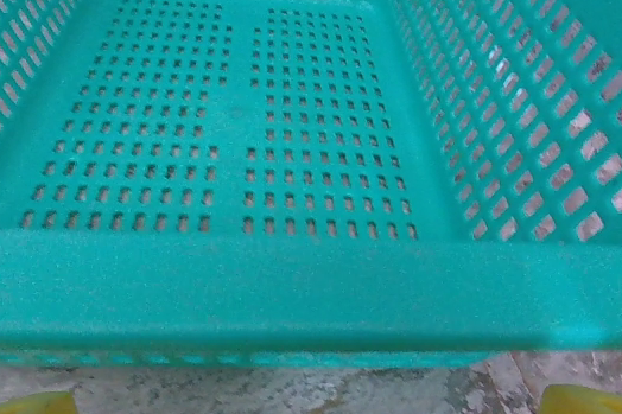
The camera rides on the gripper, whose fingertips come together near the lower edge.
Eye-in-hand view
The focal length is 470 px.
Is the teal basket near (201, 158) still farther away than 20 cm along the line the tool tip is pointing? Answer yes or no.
no
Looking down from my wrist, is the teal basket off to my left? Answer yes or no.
yes
